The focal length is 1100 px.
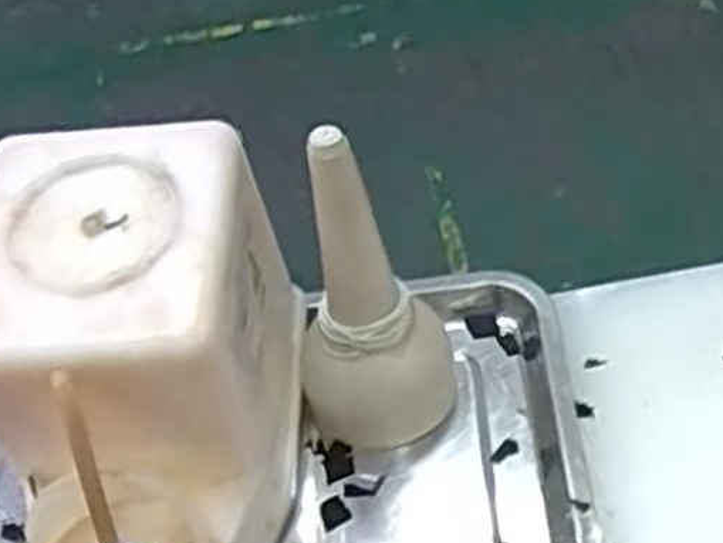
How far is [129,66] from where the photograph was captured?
97.8 cm

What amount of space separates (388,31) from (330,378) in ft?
1.45

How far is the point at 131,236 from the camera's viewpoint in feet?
1.74

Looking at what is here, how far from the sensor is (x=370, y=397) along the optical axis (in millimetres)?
612

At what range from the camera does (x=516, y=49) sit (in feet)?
3.06

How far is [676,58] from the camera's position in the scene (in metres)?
0.91

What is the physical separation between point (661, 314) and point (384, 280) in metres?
0.19

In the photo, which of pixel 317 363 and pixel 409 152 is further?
pixel 409 152

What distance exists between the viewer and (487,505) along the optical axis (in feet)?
1.98

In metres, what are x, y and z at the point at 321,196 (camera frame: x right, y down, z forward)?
(-0.019, -0.036, 0.546)

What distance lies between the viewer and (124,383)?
19.70 inches

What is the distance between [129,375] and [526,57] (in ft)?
1.78

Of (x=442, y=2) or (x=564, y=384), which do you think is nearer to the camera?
(x=564, y=384)

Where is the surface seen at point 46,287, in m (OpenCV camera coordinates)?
(-0.143, 0.008, 0.520)

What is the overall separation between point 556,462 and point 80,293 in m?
0.27

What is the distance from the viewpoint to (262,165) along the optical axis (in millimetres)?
894

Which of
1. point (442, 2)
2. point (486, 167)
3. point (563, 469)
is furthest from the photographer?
point (442, 2)

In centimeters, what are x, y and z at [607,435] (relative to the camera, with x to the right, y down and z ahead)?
(14.2, 9.5, 62.0)

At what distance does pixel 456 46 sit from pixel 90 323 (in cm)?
52.3

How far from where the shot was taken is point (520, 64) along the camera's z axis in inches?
36.34

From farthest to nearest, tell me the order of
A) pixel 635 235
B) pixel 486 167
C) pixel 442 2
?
pixel 442 2 → pixel 486 167 → pixel 635 235

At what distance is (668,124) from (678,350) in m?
0.26
